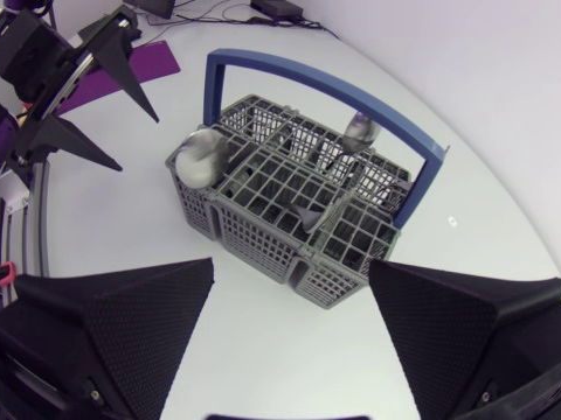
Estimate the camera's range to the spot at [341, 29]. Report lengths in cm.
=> 75.0
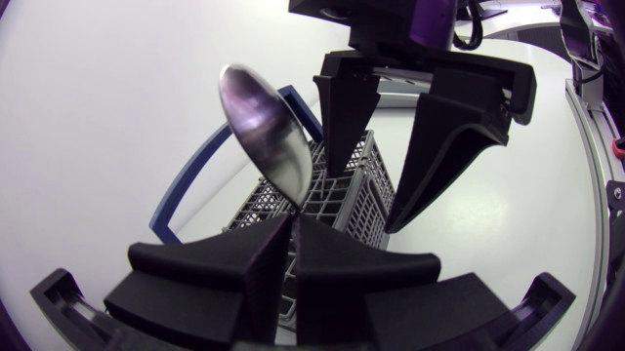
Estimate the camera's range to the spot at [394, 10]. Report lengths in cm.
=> 7.9
